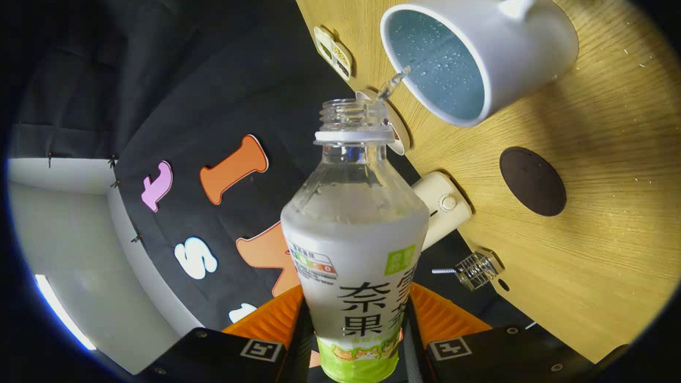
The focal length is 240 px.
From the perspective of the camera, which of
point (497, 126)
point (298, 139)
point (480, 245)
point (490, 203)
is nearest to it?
point (497, 126)

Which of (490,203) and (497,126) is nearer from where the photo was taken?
(497,126)

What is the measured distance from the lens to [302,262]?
0.297 feet

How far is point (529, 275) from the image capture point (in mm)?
375

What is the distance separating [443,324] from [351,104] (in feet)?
0.38

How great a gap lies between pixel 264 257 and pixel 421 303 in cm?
75.2

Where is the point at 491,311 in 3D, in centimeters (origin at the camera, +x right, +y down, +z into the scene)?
(57.4, 55.1, 69.1)

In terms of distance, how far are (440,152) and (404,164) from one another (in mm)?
289

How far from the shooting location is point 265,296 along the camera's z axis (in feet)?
2.62

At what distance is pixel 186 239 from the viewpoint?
86.4cm

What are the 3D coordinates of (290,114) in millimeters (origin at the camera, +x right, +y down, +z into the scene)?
(-168, -290, 753)

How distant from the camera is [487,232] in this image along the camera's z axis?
456mm

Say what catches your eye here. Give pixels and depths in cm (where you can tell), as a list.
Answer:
- bottle (355, 255): 7.9 cm
- wooden table (617, 152)
- dark round coaster (533, 181): 21.2 cm
- cup (480, 41): 6.5 cm

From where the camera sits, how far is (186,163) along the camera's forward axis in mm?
841

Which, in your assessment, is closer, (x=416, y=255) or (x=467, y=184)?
(x=416, y=255)

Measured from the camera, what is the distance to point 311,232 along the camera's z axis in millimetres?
81

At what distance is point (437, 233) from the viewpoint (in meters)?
0.42

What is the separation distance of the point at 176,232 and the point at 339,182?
1.09 m
